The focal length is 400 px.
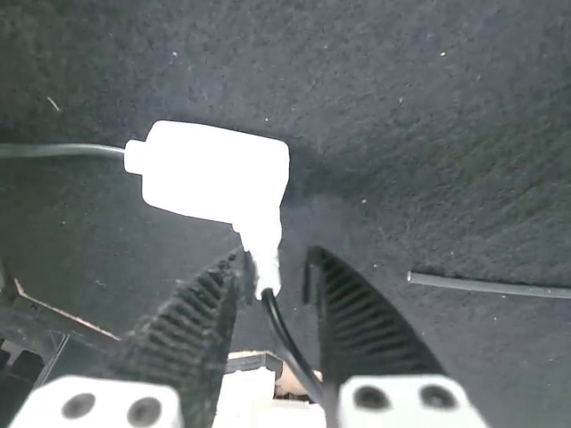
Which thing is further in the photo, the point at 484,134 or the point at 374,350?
the point at 484,134

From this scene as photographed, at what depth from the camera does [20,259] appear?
0.194 metres

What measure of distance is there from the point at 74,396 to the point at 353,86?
0.115 meters

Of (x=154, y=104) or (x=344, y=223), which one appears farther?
(x=344, y=223)

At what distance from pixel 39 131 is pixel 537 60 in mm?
173

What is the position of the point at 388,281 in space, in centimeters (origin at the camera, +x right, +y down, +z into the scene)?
(5.0, 3.4, 18.8)

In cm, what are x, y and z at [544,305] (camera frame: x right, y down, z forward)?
(12.6, 4.6, 19.3)

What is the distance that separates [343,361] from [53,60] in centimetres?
13.2

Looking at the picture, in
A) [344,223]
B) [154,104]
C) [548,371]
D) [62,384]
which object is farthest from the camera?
[548,371]

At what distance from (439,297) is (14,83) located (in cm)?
19.6

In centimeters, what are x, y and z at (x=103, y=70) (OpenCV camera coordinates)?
(-6.0, -4.6, 13.7)

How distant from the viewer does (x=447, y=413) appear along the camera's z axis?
72 millimetres

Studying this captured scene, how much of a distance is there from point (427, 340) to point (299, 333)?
67 millimetres

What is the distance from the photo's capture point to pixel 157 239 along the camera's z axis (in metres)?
0.181

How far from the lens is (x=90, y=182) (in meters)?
0.165

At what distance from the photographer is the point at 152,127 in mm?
149

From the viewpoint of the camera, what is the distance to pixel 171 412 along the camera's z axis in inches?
2.86

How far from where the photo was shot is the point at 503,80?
0.131 meters

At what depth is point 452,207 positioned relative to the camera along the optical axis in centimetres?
16.1

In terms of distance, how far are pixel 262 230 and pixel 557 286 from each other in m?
0.143

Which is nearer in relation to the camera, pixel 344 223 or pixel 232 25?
pixel 232 25

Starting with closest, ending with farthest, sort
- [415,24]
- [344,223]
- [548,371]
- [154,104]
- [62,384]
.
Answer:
[62,384], [415,24], [154,104], [344,223], [548,371]

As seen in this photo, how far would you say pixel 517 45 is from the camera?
0.125 metres
